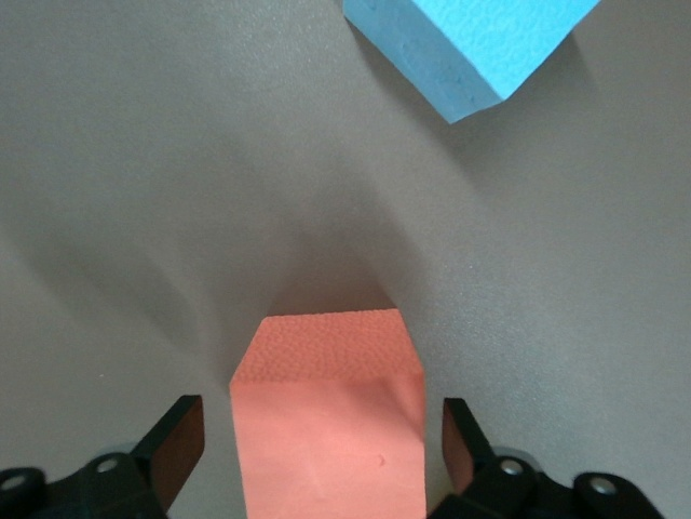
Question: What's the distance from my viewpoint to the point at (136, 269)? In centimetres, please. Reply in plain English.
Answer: The camera is separated from the point at (136, 269) by 18.1 centimeters.

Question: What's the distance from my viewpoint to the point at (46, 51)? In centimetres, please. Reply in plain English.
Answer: The camera is separated from the point at (46, 51) by 16.1 centimeters.

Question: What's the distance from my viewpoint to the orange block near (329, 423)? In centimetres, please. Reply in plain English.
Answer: The camera is separated from the orange block near (329, 423) by 13.1 centimeters.

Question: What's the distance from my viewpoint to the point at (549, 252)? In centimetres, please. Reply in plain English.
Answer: The camera is separated from the point at (549, 252) by 17.8 centimeters.

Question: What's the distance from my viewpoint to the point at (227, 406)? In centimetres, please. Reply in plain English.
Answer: The camera is separated from the point at (227, 406) by 19.5 centimeters.

